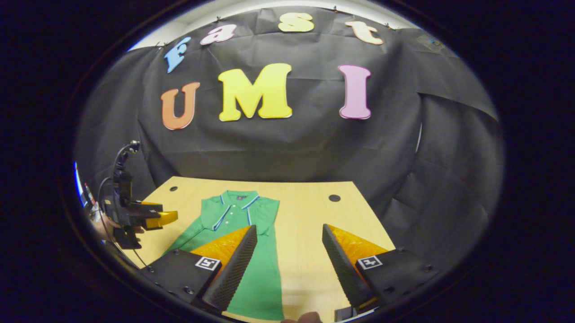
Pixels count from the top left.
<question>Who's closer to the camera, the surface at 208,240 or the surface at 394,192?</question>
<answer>the surface at 208,240</answer>
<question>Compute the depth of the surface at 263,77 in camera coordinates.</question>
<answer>about 541 millimeters</answer>
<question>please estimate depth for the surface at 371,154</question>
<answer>about 645 millimeters</answer>
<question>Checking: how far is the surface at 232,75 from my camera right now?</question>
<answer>about 532 millimeters</answer>
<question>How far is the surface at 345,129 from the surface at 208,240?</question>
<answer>about 743 millimeters</answer>
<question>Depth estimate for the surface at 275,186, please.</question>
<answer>about 706 millimeters</answer>
